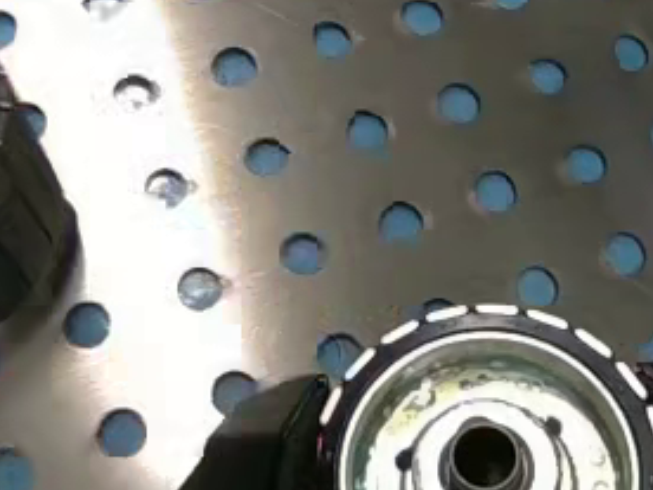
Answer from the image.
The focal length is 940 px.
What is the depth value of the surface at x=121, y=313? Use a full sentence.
From the lens, the surface at x=121, y=313 is about 13 cm away.
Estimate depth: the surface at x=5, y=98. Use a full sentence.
The estimated depth of the surface at x=5, y=98 from the camera is 11 cm.
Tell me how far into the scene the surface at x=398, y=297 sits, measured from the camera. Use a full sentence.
The surface at x=398, y=297 sits 13 cm from the camera.
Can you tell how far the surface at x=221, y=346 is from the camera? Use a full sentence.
Relative to the camera, the surface at x=221, y=346 sits at a depth of 12 cm.
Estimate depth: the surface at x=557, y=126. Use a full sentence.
Measured from the camera, the surface at x=557, y=126 is 14 cm away.
